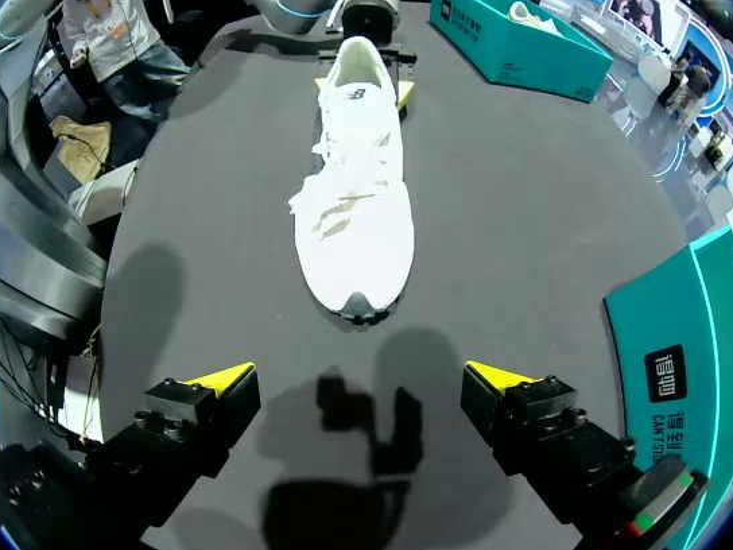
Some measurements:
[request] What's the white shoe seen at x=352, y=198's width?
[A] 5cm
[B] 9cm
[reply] B
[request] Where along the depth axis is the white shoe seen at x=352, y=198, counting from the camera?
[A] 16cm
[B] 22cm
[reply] B
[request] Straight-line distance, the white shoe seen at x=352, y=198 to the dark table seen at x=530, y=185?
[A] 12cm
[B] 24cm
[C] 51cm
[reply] B
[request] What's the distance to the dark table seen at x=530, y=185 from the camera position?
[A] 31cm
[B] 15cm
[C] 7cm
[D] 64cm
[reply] A
